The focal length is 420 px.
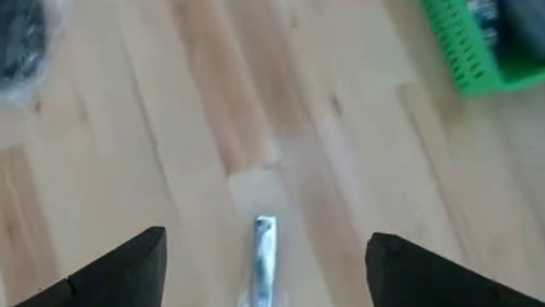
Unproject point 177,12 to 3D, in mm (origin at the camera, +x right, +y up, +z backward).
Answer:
(-78, 115, -338)

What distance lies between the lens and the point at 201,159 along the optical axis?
0.313 metres

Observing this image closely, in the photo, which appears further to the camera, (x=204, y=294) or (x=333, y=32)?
(x=333, y=32)

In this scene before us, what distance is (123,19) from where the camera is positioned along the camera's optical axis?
1.076 ft

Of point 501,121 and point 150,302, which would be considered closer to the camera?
point 150,302

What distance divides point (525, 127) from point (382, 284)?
1.083ft

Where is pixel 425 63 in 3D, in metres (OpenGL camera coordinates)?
(0.126, 0.074, -0.366)

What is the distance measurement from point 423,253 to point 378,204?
245 millimetres

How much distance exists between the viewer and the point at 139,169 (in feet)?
0.994

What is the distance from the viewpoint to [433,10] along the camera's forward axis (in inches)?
14.14

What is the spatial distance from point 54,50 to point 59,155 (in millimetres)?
84

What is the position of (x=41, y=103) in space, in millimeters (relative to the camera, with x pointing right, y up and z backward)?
(-175, 38, -301)

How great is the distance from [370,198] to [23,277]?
26.1cm

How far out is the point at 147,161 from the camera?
1.002 feet

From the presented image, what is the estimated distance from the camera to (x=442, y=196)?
13.42 inches

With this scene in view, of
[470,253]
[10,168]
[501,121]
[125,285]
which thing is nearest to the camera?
[125,285]

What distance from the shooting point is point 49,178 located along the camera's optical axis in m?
0.290

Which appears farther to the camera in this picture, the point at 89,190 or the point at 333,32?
the point at 333,32

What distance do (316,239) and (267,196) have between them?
0.048m

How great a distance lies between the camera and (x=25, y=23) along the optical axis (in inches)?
12.12

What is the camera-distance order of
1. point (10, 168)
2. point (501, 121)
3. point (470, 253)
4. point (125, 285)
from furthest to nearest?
1. point (501, 121)
2. point (470, 253)
3. point (10, 168)
4. point (125, 285)

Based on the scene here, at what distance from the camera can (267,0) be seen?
1.163 ft
